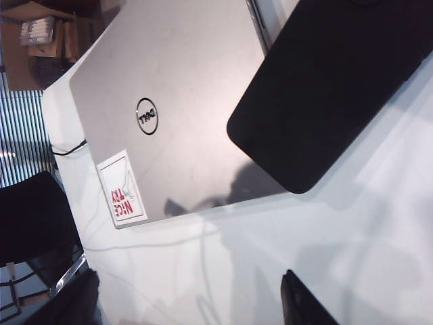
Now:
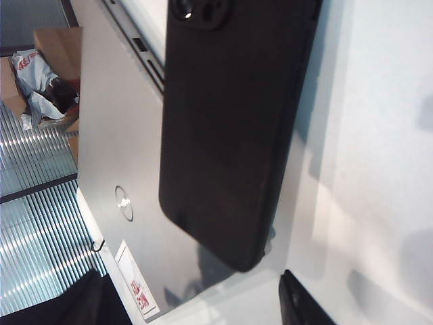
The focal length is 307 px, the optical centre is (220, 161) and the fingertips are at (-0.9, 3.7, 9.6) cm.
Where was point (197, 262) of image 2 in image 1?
[230, 182]
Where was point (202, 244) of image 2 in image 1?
[262, 167]
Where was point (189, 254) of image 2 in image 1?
[223, 174]
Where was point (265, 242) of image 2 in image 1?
[323, 175]
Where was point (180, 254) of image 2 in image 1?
[210, 174]
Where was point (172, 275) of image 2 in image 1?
[188, 189]
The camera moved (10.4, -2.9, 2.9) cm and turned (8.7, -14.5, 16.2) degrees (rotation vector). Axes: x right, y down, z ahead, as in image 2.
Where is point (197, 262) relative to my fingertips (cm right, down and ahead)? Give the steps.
Match in image 1: (230, 182)
Lens distortion: small
Corrected for the turn = (230, 182) rotated by (-8.7, 14.5, -16.2) degrees = (323, 216)
Shift in x = 323 - 197 = 126 px
Pixels from centre = 323 - 220 = 103 px
Depth = (focal length * move right - pixels from centre * move ahead) / shift = (307 * 10.4 - 103 * 2.9) / 126 = (3192.8 - 298.7) / 126 = 2894.1 / 126 = 23.0 cm
Right of the camera = (x - centre x) * depth / focal length = (197 - 220) * 23.0 / 307 = -1.7 cm
Down from the camera = (y - centre y) * depth / focal length = (262 - 161) * 23.0 / 307 = 7.6 cm
From the fingertips = (right, down, depth) - fingertips = (-1.7, 7.6, 23.0) - (-0.9, 3.7, 9.6) = (-0.8, 3.9, 13.4) cm
Between the fingers? no
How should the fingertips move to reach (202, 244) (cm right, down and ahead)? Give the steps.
Match in image 1: (262, 167)
Lens distortion: small
Corrected for the turn = (262, 167) rotated by (-8.7, 14.5, -16.2) degrees = (353, 191)
Shift in x = 353 - 202 = 151 px
Pixels from centre = 353 - 220 = 133 px
Depth = (focal length * move right - pixels from centre * move ahead) / shift = (307 * 10.4 - 133 * 2.9) / 151 = (3192.8 - 385.7) / 151 = 2807.1 / 151 = 18.6 cm
Right of the camera = (x - centre x) * depth / focal length = (202 - 220) * 18.6 / 307 = -1.1 cm
Down from the camera = (y - centre y) * depth / focal length = (244 - 161) * 18.6 / 307 = 5.0 cm
From the fingertips = (right, down, depth) - fingertips = (-1.1, 5.0, 18.6) - (-0.9, 3.7, 9.6) = (-0.2, 1.3, 9.0) cm
Between the fingers? no
